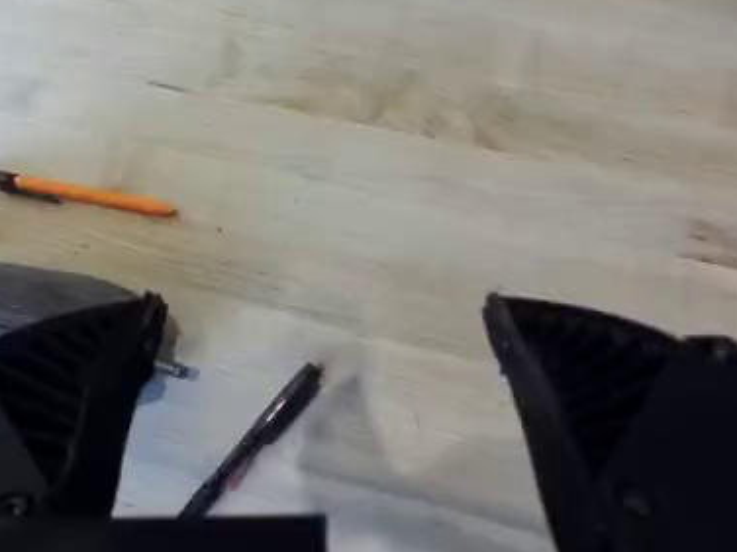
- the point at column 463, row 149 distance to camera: 19 inches.
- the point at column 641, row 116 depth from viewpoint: 19 inches.
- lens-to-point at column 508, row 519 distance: 17 inches.
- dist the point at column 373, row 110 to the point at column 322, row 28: 3 inches.
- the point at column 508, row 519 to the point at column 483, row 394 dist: 3 inches.
